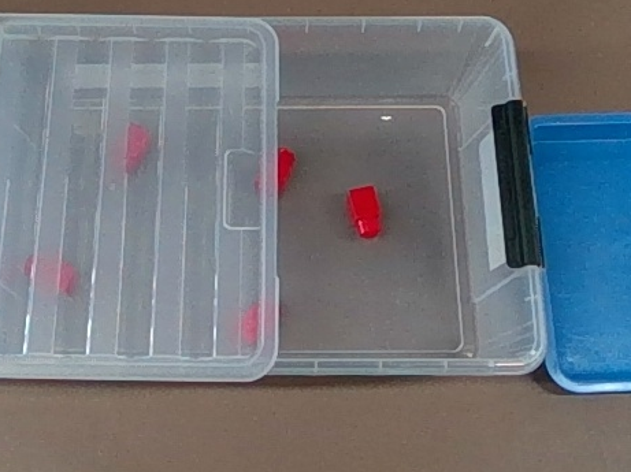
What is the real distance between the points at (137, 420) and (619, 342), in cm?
57.9
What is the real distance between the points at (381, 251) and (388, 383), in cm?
15.9
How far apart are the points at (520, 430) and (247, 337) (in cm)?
37.9
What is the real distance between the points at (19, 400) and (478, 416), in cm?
53.7
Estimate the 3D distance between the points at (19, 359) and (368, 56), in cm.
60.8
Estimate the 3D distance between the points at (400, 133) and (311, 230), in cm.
17.5
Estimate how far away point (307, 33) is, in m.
1.204
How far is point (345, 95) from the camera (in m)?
1.169
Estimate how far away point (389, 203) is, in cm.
111.9
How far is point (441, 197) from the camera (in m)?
1.116
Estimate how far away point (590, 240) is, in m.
1.093
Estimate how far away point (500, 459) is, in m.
1.011
